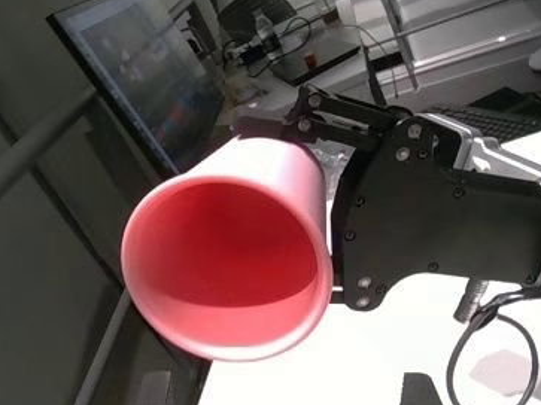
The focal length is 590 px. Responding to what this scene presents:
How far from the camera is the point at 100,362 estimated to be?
0.990 meters

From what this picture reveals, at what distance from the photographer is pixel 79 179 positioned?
1.536 m

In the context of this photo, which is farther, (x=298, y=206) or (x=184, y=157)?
(x=184, y=157)

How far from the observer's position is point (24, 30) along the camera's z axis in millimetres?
1588

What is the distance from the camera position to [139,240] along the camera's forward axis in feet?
0.613

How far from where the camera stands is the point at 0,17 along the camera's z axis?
150.1cm

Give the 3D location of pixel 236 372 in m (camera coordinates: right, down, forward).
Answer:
(-0.036, 0.181, 0.610)

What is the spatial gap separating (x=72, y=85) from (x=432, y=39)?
2.162 meters

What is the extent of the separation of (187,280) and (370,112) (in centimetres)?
9.7

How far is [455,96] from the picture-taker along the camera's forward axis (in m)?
2.943

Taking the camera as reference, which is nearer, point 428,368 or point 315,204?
point 315,204

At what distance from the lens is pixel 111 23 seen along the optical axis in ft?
3.669

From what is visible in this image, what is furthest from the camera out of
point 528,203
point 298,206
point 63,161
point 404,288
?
point 63,161

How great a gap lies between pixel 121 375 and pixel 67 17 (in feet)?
2.809

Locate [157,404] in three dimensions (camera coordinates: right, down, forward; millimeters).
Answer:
(-31, 55, 154)

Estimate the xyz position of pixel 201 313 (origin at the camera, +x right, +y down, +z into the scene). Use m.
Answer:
(-0.025, 0.040, 0.208)

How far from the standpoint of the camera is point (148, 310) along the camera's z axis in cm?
19.2

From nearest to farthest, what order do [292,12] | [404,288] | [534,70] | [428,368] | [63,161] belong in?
1. [428,368]
2. [404,288]
3. [63,161]
4. [534,70]
5. [292,12]

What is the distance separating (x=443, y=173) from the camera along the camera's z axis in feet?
0.795

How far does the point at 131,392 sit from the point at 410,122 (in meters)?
1.345

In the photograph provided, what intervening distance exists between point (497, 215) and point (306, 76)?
1.484 m

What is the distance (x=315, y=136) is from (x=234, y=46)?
7.502ft

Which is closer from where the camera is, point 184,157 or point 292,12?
point 184,157
